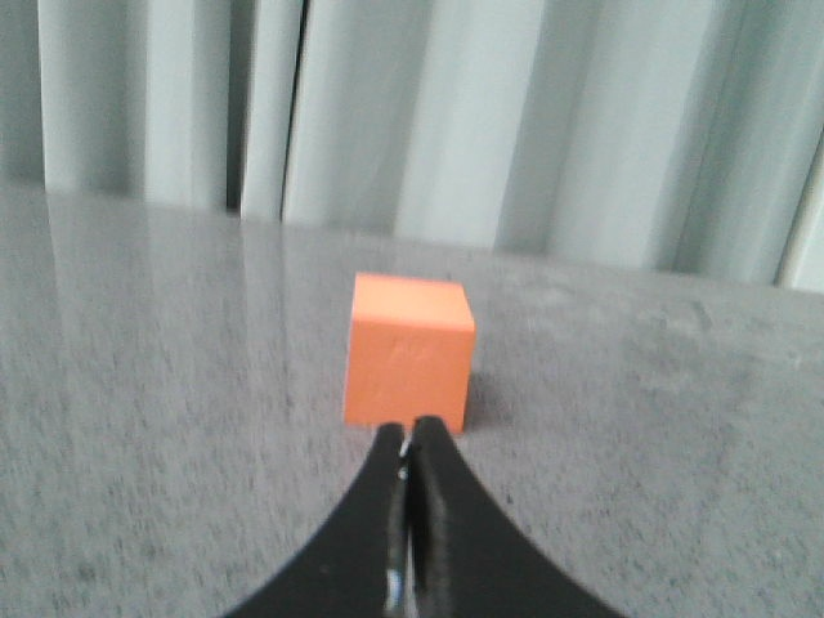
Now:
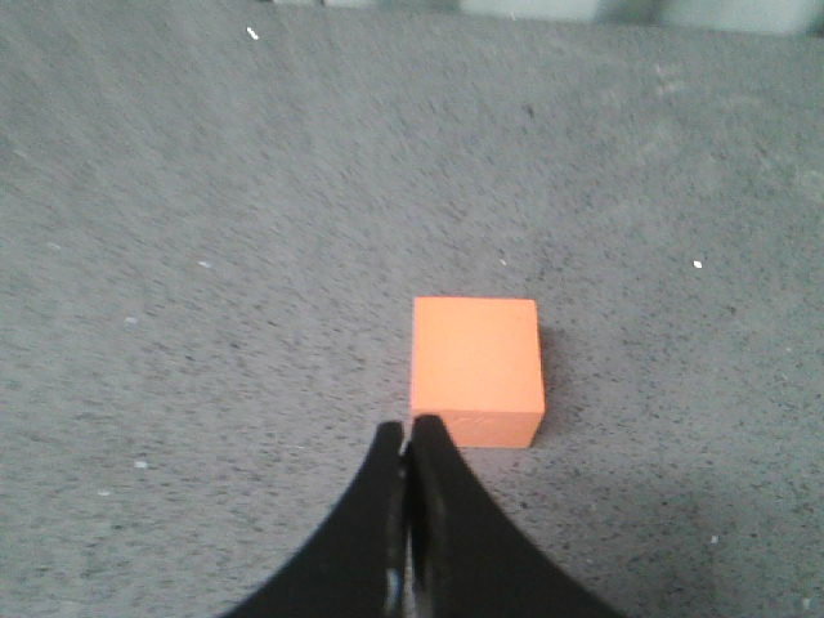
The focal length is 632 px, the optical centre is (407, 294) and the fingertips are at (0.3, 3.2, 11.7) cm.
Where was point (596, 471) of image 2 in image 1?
[533, 453]
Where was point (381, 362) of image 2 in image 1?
[315, 376]
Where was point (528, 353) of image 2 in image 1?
[459, 307]
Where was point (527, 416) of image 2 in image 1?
[460, 337]
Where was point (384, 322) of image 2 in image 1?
[318, 354]
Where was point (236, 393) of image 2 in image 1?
[161, 386]
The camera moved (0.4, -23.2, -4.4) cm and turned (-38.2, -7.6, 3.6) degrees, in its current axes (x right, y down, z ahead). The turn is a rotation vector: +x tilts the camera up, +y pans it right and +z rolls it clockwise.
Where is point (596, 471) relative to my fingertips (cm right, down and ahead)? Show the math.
Match in image 1: (533, 453)
Lens distortion: small
Corrected for the turn = (533, 453) rotated by (38.2, 7.6, -3.6) degrees = (634, -4)
Shift in y = -4 - 471 = -475 px
Pixels from centre = -4 - 294 = -298 px
Depth = (focal length * move down - pixels from centre * move ahead) / shift = (632 * (-23.2) - (-298) * (-4.4)) / (-475) = (-14662.4 - 1311.2) / (-475) = -15973.6 / (-475) = 33.6 cm
Right of the camera = (x - centre x) * depth / focal length = (596 - 407) * 33.6 / 632 = 10.0 cm
Down from the camera = (y - centre y) * depth / focal length = (471 - 294) * 33.6 / 632 = 9.4 cm
From the fingertips = (right, down, depth) - fingertips = (10.0, 9.4, 33.6) - (0.3, 3.2, 11.7) = (9.7, 6.2, 21.9) cm
Between the fingers? no
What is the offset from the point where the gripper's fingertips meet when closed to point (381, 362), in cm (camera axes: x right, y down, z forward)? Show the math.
Match in image 1: (315, 376)
Lens distortion: small
Corrected for the turn = (315, 376) rotated by (38.2, 7.6, -3.6) degrees = (386, -78)
Shift in y = -78 - 362 = -440 px
Pixels from centre = -78 - 294 = -372 px
Depth = (focal length * move down - pixels from centre * move ahead) / shift = (632 * (-23.2) - (-372) * (-4.4)) / (-440) = (-14662.4 - 1636.8) / (-440) = -16299.2 / (-440) = 37.0 cm
Right of the camera = (x - centre x) * depth / focal length = (381 - 407) * 37.0 / 632 = -1.5 cm
Down from the camera = (y - centre y) * depth / focal length = (362 - 294) * 37.0 / 632 = 4.0 cm
From the fingertips = (right, down, depth) - fingertips = (-1.5, 4.0, 37.0) - (0.3, 3.2, 11.7) = (-1.8, 0.8, 25.3) cm
Between the fingers? no
